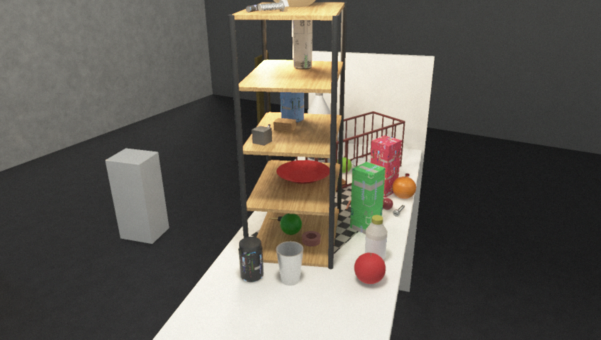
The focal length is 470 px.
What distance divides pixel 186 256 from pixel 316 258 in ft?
5.104

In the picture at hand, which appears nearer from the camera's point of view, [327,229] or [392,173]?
[327,229]

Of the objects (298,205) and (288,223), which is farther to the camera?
(288,223)

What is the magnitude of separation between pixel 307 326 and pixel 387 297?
22.3 centimetres

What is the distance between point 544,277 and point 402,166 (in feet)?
3.914

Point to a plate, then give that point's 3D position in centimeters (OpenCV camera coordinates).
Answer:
[302, 171], at (0.8, 0.3, 144.8)

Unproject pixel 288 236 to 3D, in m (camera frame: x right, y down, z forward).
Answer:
(-0.035, 0.200, 1.418)

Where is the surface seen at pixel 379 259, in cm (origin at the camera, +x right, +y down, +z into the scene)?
(20.2, 22.9, 120.1)

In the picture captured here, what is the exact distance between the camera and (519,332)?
211.3 centimetres

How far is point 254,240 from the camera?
4.001 feet

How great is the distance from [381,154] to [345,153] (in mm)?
322

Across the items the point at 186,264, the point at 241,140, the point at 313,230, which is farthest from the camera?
the point at 186,264

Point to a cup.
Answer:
(290, 263)

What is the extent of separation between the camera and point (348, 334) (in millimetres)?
1059

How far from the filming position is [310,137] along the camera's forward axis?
1260 millimetres

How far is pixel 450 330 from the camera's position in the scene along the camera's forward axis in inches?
83.85

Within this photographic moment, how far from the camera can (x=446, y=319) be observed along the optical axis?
219.2 centimetres

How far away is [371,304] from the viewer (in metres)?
1.149

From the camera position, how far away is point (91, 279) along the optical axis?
249.7cm

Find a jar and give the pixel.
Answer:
(251, 259)
